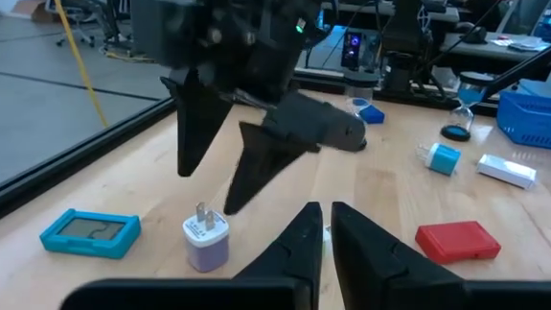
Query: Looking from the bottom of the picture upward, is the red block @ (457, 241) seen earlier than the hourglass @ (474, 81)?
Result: yes
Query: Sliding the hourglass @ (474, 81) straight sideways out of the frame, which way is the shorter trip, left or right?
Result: right
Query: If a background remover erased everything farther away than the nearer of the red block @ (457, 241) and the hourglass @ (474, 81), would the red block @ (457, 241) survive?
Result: yes
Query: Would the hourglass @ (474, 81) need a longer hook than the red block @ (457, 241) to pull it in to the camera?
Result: yes
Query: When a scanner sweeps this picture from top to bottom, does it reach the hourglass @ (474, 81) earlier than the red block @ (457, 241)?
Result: yes
